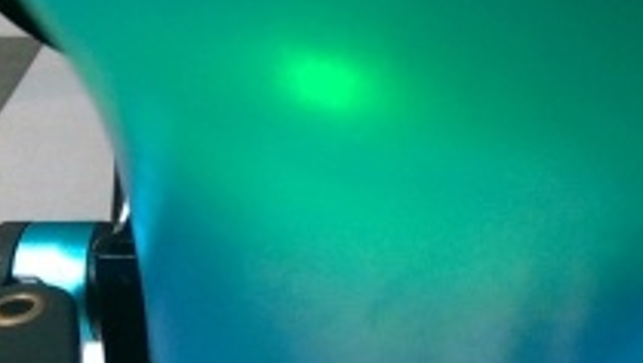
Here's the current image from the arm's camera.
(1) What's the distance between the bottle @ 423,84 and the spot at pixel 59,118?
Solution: 1.441 m.
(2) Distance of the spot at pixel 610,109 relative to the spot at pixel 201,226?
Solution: 0.036 m.
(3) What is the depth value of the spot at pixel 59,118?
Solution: 1.373 m.
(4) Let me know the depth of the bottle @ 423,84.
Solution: 0.052 m.
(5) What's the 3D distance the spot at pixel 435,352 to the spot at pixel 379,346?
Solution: 0.005 m.
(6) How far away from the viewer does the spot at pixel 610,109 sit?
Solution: 0.053 m.
